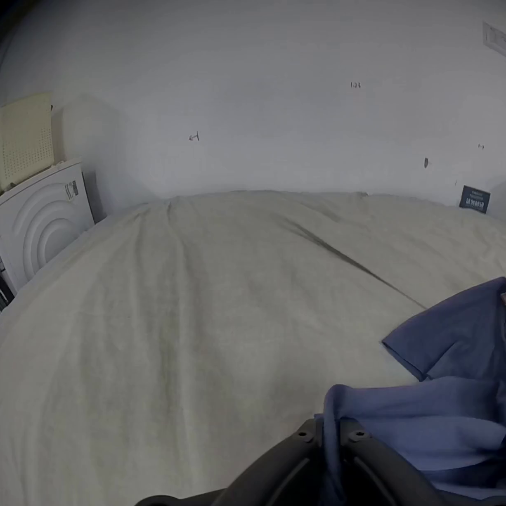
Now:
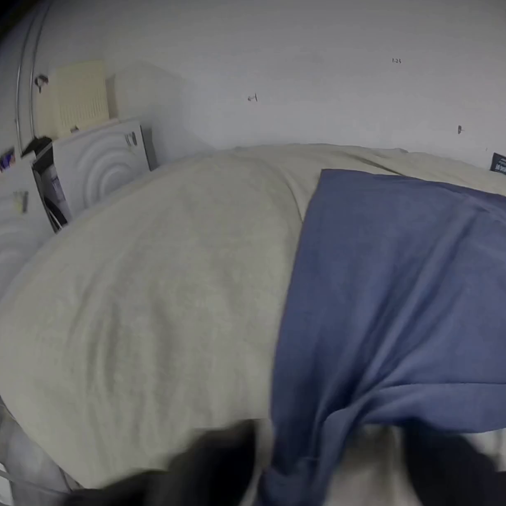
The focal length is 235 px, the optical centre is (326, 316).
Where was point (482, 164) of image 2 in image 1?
[451, 201]
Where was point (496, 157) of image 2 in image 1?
[467, 190]
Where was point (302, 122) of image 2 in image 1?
[248, 164]
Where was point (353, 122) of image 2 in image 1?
[304, 162]
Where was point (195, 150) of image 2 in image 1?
[138, 198]
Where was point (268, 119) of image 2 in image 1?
[211, 161]
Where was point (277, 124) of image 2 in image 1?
[220, 166]
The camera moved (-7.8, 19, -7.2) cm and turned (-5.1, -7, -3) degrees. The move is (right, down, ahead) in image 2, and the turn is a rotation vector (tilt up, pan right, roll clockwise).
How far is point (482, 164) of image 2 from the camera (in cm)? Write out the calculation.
In image 1: (451, 201)
Lens distortion: too large to triangulate
Estimated depth ≈ 86.9 cm
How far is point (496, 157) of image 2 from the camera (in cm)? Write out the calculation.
In image 1: (467, 190)
Lens distortion: too large to triangulate
Estimated depth ≈ 81.8 cm
